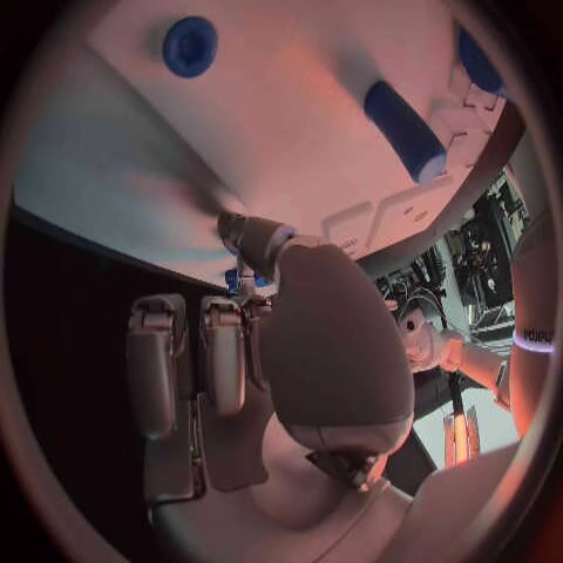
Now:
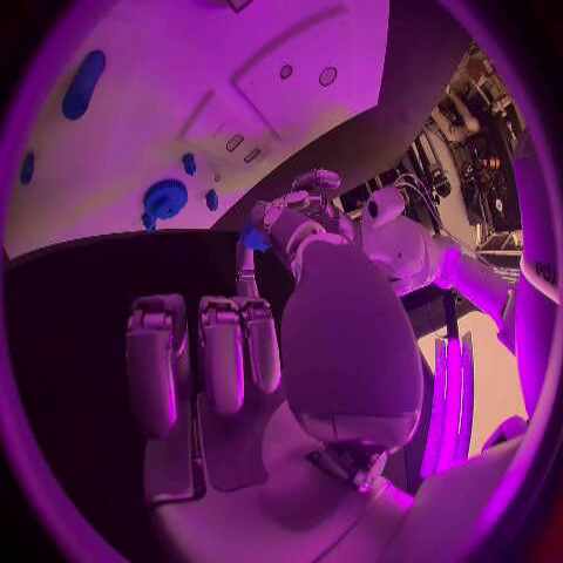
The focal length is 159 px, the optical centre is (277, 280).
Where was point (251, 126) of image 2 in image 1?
[363, 235]
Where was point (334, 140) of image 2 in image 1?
[389, 250]
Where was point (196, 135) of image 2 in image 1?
[337, 228]
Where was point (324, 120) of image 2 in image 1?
[395, 238]
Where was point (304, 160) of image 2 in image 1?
[363, 261]
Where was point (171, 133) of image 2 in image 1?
[323, 215]
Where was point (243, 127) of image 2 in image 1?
[360, 235]
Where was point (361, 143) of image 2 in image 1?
[401, 252]
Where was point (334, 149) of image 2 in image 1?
[384, 256]
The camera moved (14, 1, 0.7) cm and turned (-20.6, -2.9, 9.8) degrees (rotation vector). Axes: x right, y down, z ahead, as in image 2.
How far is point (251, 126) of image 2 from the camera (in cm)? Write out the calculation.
In image 1: (363, 235)
Lens distortion: too large to triangulate
Depth by eye ≈ 14.8 cm
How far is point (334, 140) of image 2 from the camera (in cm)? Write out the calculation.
In image 1: (389, 250)
Lens distortion: too large to triangulate
Depth by eye ≈ 24.0 cm
